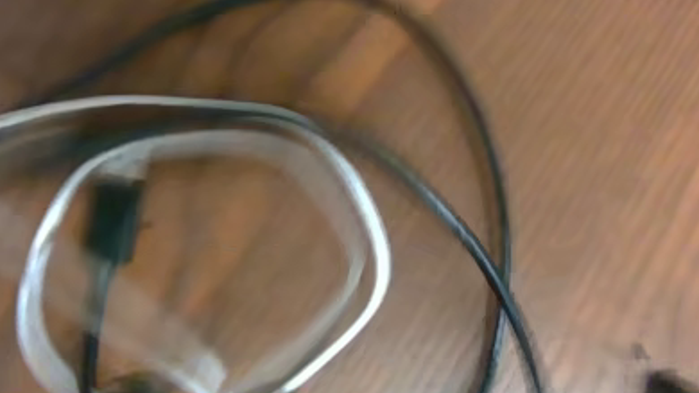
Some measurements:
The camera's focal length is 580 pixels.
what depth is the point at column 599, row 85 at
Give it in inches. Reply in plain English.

The point at column 599, row 85 sits 8 in from the camera.

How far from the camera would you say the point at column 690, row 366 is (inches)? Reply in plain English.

The point at column 690, row 366 sits 8 in from the camera.

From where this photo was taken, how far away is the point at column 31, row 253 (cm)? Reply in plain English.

The point at column 31, row 253 sits 19 cm from the camera.

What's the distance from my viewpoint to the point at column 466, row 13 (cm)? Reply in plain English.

The point at column 466, row 13 has a depth from the camera of 21 cm.

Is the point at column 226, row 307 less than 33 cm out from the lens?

yes

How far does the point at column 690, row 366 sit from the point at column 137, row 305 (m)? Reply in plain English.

Going straight from the point at column 137, row 305 to the point at column 690, row 366 covers 0.20 m.

